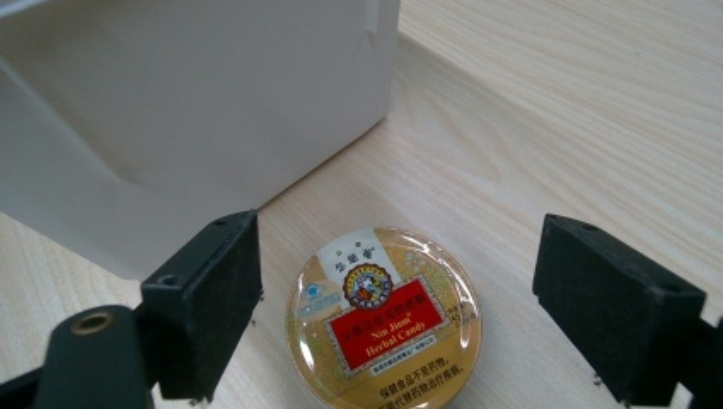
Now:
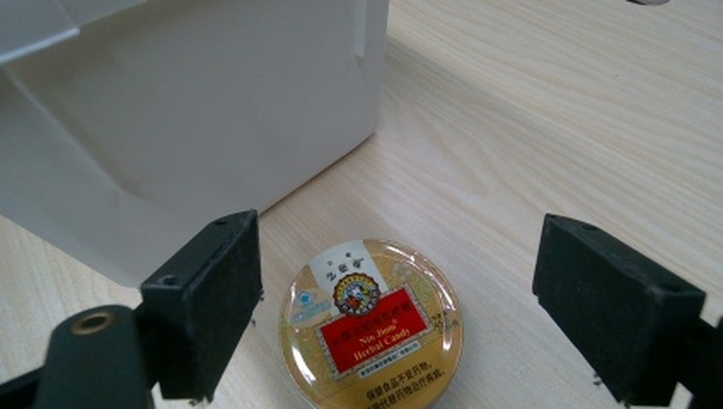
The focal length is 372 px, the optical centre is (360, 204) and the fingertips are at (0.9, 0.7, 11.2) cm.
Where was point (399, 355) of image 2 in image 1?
[414, 350]
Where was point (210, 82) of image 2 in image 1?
[211, 60]
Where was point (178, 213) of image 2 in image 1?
[178, 203]
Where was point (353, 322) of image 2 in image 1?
[365, 316]
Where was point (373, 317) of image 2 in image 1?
[385, 311]
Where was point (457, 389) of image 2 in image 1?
[475, 385]
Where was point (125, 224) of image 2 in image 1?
[122, 214]
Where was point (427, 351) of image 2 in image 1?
[443, 346]
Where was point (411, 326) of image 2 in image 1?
[427, 319]
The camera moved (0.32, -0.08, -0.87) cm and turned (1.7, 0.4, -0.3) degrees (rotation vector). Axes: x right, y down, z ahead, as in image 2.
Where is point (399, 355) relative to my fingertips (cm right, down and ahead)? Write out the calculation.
Match in image 1: (414, 350)
Lens distortion: small
With the camera's turn undone = (414, 350) rotated by (-1.7, -0.4, 0.3) degrees = (411, 363)
Shift in x = 411 - 399 = 12 px
Pixels from centre = 411 - 360 = 51 px
Depth = (focal length * move right - pixels from centre * move ahead) / shift = (372 * 0.32 - 51 * (-0.87)) / 12 = (119.04 - (-44.37)) / 12 = 163.41 / 12 = 13.6 cm
Right of the camera = (x - centre x) * depth / focal length = (399 - 360) * 13.6 / 372 = 1.4 cm
Down from the camera = (y - centre y) * depth / focal length = (355 - 204) * 13.6 / 372 = 5.5 cm
From the fingertips = (right, down, depth) - fingertips = (1.4, 5.5, 13.6) - (0.9, 0.7, 11.2) = (0.5, 4.8, 2.4) cm
If I closed now, would that point be between the fingertips? no
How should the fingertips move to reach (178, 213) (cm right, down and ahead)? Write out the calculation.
Match in image 1: (178, 203)
Lens distortion: small
With the camera's turn undone = (178, 203) rotated by (-1.7, -0.4, 0.3) degrees = (175, 213)
Shift in x = 175 - 178 = -3 px, too small to triangulate
Depth by eye ≈ 14.7 cm
Right of the camera = (x - centre x) * depth / focal length = (178 - 360) * 14.7 / 372 = -7.2 cm
Down from the camera = (y - centre y) * depth / focal length = (213 - 204) * 14.7 / 372 = 0.4 cm
From the fingertips = (right, down, depth) - fingertips = (-7.2, 0.4, 14.7) - (0.9, 0.7, 11.2) = (-8.1, -0.3, 3.5) cm
If I closed now, would that point be between the fingertips? no
